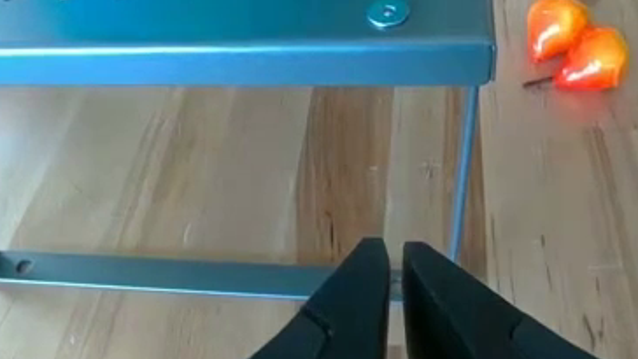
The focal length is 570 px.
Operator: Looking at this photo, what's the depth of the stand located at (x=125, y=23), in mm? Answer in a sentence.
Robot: In this image, the depth of the stand located at (x=125, y=23) is roughly 138 mm.
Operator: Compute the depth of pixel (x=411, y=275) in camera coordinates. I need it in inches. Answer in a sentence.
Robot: From where the picture was taken, pixel (x=411, y=275) is about 3.6 in away.
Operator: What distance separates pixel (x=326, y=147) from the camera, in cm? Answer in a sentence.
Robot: Along the camera's viewing axis, pixel (x=326, y=147) is 28.5 cm out.
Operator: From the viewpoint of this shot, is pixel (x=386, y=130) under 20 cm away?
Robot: No
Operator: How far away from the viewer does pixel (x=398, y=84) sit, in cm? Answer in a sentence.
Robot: The distance from the camera to pixel (x=398, y=84) is 12.7 cm.
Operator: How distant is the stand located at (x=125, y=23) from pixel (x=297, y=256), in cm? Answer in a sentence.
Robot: A string stretched from pixel (x=297, y=256) to the stand located at (x=125, y=23) would measure 13.9 cm.
